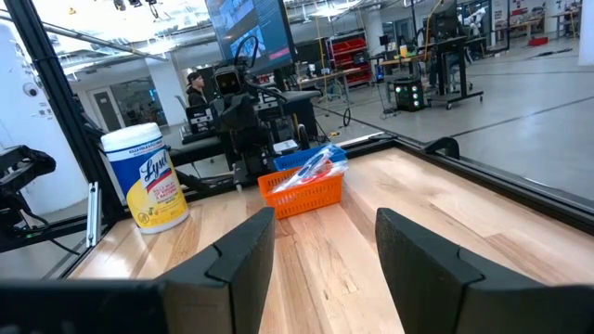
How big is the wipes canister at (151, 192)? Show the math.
Real size ≈ 21.1 cm
Edges: (127, 127), (165, 229)
Apparent size = √((165 − 127)² + (229 − 127)²) = 109 px
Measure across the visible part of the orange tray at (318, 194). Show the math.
Real size ≈ 13.4 cm
Edges: (265, 198), (341, 179)
Apparent size = √((341 − 265)² + (198 − 179)²) = 78 px
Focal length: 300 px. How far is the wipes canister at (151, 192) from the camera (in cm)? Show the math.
Distance from the camera = focal length × real size ÷ apparent size = 300 × 21.1 ÷ 109 = 58.1 cm
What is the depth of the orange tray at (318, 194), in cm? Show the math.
Distance from the camera = focal length × real size ÷ apparent size = 300 × 13.4 ÷ 78 = 51.5 cm
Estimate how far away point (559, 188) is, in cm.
195.0
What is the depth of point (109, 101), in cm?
462.9
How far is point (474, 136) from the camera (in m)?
3.14
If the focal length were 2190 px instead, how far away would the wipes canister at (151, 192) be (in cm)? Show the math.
Distance from the camera = focal length × real size ÷ apparent size = 2190 × 21.1 ÷ 109 = 423.9 cm
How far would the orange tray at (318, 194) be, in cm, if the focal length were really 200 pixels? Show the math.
Distance from the camera = focal length × real size ÷ apparent size = 200 × 13.4 ÷ 78 = 34.4 cm
